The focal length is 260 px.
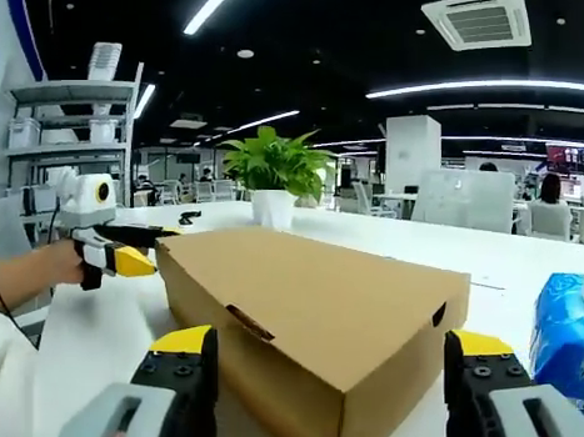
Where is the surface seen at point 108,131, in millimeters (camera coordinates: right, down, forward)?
(-1724, -776, 1895)

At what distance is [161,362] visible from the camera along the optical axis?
0.238 ft

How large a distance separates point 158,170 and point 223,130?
183.1cm

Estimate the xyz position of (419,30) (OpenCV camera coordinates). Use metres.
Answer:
(1.302, -2.041, 2.042)

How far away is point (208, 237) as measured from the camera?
0.955 feet

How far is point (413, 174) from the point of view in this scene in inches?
201.86

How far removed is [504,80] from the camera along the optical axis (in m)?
2.38

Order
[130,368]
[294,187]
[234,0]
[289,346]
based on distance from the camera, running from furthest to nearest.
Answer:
[234,0] → [294,187] → [130,368] → [289,346]

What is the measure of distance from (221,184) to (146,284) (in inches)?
224.11

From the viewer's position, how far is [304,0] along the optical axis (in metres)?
1.91

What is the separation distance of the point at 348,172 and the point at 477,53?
12.373 feet

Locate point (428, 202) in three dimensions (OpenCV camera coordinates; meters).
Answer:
(0.599, -0.069, 1.051)

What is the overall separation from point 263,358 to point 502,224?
1.07 meters

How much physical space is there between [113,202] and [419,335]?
363mm

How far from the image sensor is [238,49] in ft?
9.48

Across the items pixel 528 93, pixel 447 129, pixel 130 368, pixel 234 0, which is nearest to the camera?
pixel 130 368

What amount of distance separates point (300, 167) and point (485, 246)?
1.998ft

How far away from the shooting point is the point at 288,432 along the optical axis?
0.341ft

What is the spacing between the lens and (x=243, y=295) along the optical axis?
5.73 inches

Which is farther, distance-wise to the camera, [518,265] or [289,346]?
[518,265]

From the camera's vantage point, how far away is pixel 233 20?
225.5 cm

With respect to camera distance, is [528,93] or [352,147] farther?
[352,147]

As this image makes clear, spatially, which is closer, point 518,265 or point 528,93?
point 518,265
